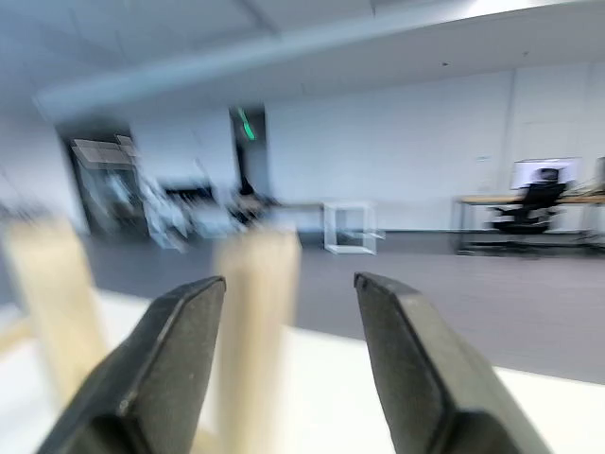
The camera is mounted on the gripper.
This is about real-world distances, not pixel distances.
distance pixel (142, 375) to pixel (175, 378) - 1.1 centimetres
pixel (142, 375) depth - 5.5 centimetres
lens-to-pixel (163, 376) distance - 6.0 centimetres
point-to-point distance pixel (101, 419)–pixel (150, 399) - 0.9 centimetres
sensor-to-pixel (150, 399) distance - 5.6 centimetres
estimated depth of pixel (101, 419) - 4.8 centimetres
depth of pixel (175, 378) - 6.5 centimetres
